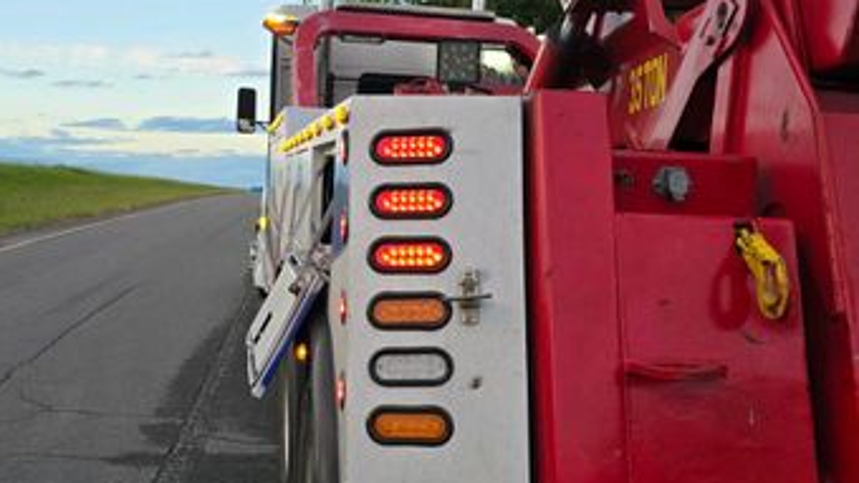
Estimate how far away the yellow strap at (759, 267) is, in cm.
215.0
